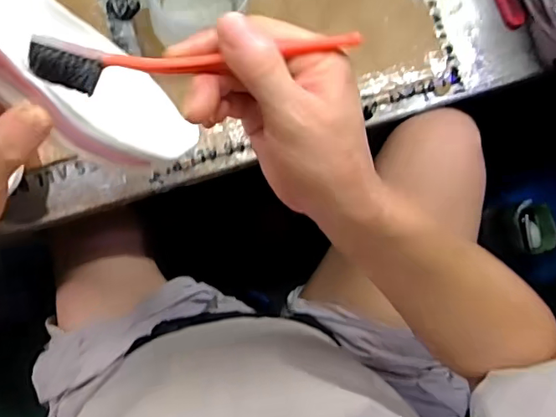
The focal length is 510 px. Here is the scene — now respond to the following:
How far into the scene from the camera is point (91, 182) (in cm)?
50.5

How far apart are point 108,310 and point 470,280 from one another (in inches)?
17.88

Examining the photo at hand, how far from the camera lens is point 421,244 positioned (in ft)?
1.045

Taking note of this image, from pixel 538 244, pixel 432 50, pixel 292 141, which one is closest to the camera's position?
pixel 292 141

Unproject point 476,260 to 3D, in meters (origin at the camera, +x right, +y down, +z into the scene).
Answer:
(0.136, 0.036, 0.347)

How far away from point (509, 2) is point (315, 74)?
42.9cm

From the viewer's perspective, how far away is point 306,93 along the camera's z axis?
259 mm

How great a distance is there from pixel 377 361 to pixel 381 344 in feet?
0.058

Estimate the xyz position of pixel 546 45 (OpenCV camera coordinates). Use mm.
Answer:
(297, -181, 563)

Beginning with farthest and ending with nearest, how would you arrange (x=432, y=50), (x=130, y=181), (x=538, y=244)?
(x=538, y=244)
(x=432, y=50)
(x=130, y=181)

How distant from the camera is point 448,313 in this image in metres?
0.354

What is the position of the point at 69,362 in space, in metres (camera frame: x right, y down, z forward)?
(-0.232, 0.172, 0.565)

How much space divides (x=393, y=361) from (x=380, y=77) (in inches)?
11.87

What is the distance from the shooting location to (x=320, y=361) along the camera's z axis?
0.427 meters

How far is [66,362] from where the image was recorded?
569 millimetres

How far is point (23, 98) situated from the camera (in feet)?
0.868

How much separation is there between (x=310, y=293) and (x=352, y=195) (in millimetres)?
360

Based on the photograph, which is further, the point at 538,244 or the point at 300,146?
the point at 538,244

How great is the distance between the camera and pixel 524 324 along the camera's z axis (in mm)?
364

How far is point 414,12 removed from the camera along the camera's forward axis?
0.562 metres

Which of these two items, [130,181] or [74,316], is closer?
[130,181]

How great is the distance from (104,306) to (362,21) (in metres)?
0.456

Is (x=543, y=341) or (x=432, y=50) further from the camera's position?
(x=432, y=50)
